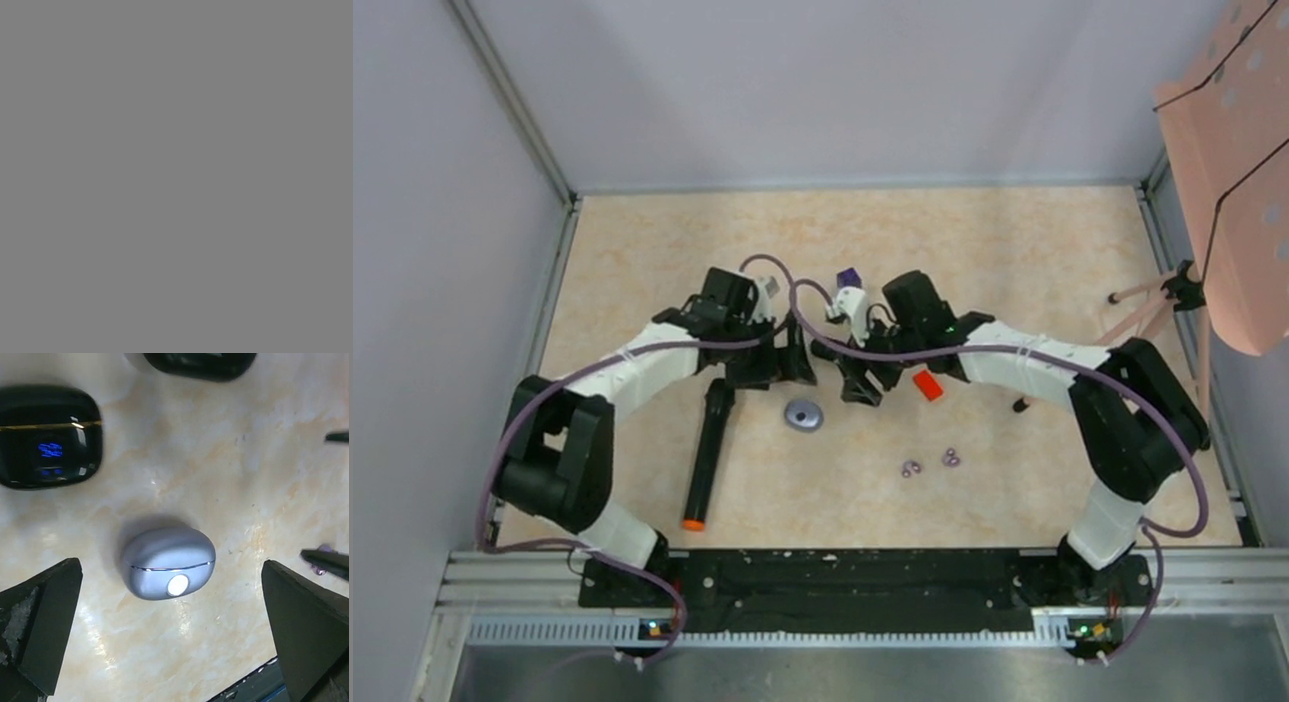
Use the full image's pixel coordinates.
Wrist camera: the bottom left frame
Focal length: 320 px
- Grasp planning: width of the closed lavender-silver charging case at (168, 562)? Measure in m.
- about 0.062 m
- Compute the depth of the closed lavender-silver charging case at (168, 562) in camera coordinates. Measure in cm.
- about 18.8 cm
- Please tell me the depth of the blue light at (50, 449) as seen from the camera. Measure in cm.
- about 13.4 cm
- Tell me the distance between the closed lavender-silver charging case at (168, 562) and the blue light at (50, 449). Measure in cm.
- about 9.2 cm
